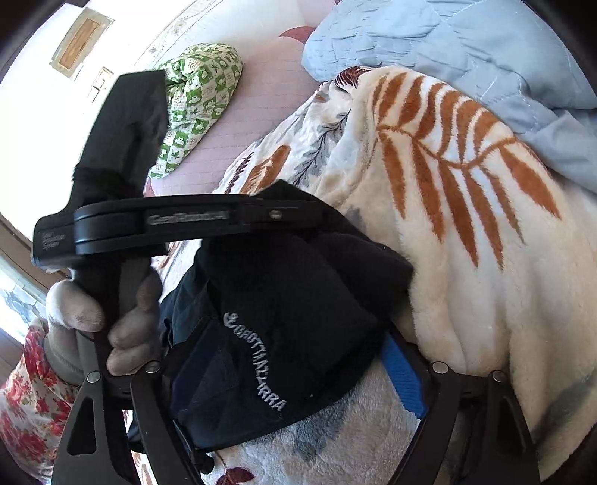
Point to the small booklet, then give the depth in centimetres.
No small booklet visible.
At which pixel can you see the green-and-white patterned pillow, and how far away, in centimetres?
(x=197, y=100), 38 centimetres
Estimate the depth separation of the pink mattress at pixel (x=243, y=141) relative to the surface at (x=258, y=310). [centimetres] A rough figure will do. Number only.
42
